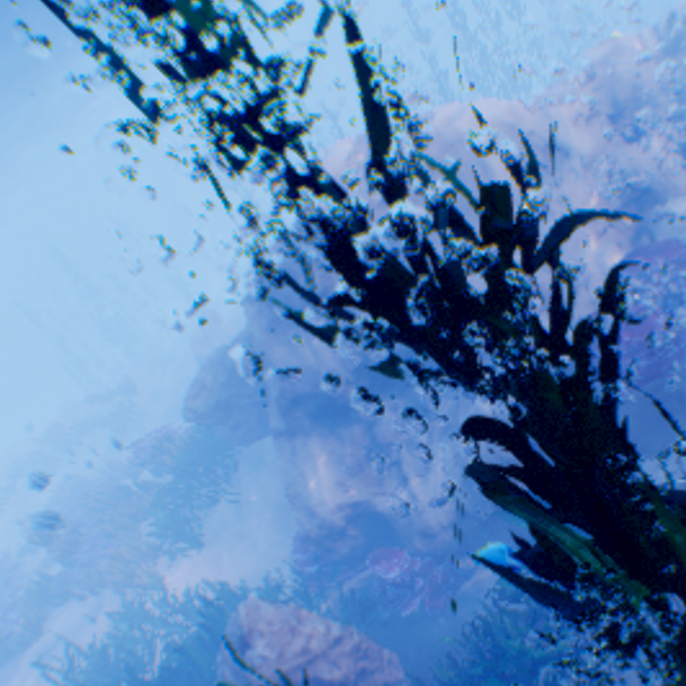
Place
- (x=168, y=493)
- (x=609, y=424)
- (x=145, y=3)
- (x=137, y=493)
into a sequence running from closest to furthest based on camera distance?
(x=609, y=424), (x=145, y=3), (x=168, y=493), (x=137, y=493)

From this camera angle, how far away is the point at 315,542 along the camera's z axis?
48.5ft

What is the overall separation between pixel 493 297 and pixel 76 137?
61099 mm

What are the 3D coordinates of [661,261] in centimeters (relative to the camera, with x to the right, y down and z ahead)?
(473, -118, 1194)

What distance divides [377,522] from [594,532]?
12.3m

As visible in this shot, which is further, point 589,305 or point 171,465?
point 171,465

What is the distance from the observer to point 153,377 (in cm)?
3700

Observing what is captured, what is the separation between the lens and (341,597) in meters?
14.4

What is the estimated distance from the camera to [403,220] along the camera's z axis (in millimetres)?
2694

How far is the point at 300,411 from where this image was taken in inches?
589

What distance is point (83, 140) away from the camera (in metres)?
63.5

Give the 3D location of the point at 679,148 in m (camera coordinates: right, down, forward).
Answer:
(5.94, -3.37, 14.41)

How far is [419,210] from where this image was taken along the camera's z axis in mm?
13988

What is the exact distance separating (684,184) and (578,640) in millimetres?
8211

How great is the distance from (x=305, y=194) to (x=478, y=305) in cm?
61

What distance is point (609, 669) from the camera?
8167 mm

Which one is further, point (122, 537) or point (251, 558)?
point (122, 537)

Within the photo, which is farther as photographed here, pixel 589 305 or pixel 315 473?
pixel 315 473

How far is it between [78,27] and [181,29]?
34cm

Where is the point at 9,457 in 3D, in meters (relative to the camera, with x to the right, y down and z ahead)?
(-14.92, 5.63, 40.62)

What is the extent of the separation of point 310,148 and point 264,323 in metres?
12.6

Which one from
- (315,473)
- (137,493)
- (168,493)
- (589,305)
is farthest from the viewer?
(137,493)

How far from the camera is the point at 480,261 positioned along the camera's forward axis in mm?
2397
